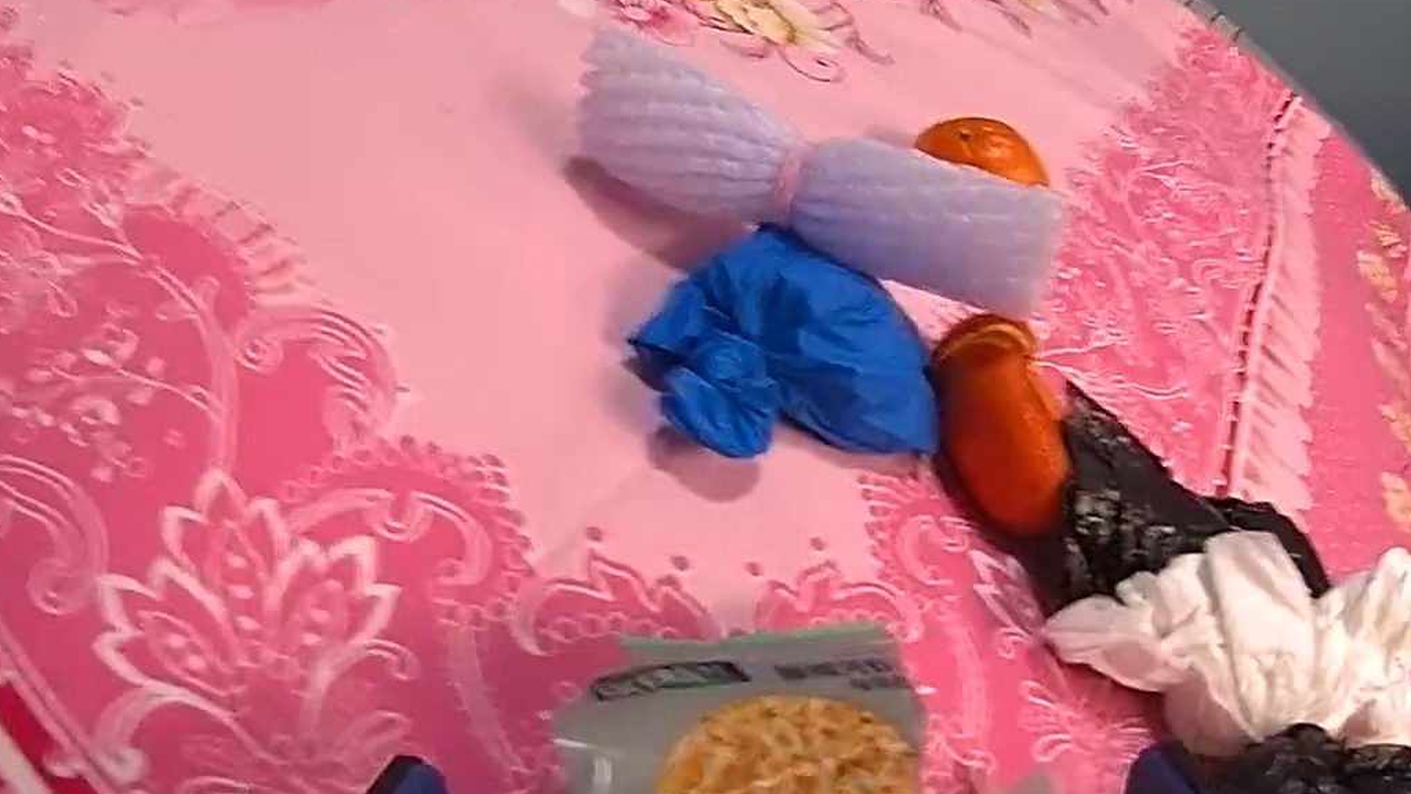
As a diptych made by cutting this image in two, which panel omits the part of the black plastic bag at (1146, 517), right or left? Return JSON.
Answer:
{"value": "left"}
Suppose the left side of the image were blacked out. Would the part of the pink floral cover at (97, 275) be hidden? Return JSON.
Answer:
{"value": "yes"}
